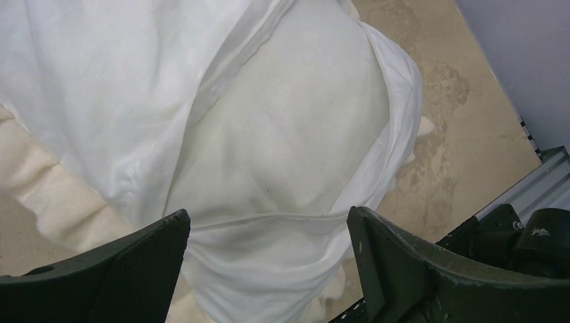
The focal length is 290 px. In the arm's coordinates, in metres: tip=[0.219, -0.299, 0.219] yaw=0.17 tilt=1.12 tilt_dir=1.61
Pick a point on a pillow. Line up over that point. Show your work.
Pillow: at (289, 128)
Going straight down, the gripper lands at: (255, 218)
Offset right in the image ≈ 0.020 m
Offset up in the image ≈ 0.065 m
Image right, in the arm's axes = (cos(yaw), sin(yaw)) = (cos(0.17), sin(0.17)) = (0.986, 0.169)
Image up, in the arm's axes = (-sin(yaw), cos(yaw)) = (-0.169, 0.986)
Move = offset right × image right + offset up × image up = 0.020 × (0.986, 0.169) + 0.065 × (-0.169, 0.986) = (0.009, 0.067) m
New position = tip + move = (0.219, -0.299) + (0.009, 0.067) = (0.228, -0.232) m
Length of the move = √(0.009² + 0.067²) = 0.068 m
Lined up before moving (within 0.02 m)? 0.068 ≥ 0.02, so no
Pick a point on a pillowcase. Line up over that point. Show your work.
Pillowcase: at (94, 75)
Going straight down, the gripper lands at: (255, 218)
Offset right in the image ≈ -0.107 m
Offset up in the image ≈ 0.083 m
Image right, in the arm's axes = (cos(yaw), sin(yaw)) = (cos(0.17), sin(0.17)) = (0.986, 0.169)
Image up, in the arm's axes = (-sin(yaw), cos(yaw)) = (-0.169, 0.986)
Move = offset right × image right + offset up × image up = -0.107 × (0.986, 0.169) + 0.083 × (-0.169, 0.986) = (-0.120, 0.064) m
New position = tip + move = (0.219, -0.299) + (-0.120, 0.064) = (0.099, -0.235) m
Length of the move = √((-0.120)² + 0.064²) = 0.136 m
Lined up before moving (within 0.02 m)? 0.136 ≥ 0.02, so no
